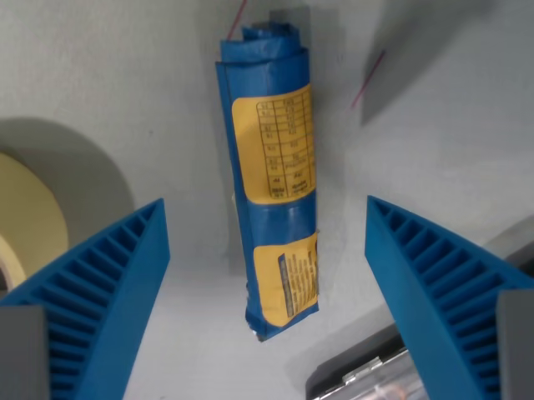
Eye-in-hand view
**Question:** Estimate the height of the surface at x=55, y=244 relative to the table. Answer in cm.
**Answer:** Measured up from the table, the surface at x=55, y=244 is at 1.6 cm.

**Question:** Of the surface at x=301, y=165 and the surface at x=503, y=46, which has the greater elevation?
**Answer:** The one that's higher is the surface at x=301, y=165.

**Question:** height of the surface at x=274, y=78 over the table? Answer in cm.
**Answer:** Relative to the table, the height of the surface at x=274, y=78 is 3.0 cm.

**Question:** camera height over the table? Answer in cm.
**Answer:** The lens's height over the table is 23.3 cm.

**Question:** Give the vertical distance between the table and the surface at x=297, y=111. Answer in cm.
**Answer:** Measured up from the table, the surface at x=297, y=111 is at 2.8 cm.

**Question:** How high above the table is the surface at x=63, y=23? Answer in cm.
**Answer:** Relative to the table, the height of the surface at x=63, y=23 is 0.0 cm.

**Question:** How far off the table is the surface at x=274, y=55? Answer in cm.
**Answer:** Relative to the table, the height of the surface at x=274, y=55 is 2.9 cm.

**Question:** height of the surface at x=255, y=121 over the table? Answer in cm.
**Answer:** The surface at x=255, y=121 is 2.8 cm above the table.

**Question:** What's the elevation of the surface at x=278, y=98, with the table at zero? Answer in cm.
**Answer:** Relative to the table, the height of the surface at x=278, y=98 is 3.0 cm.

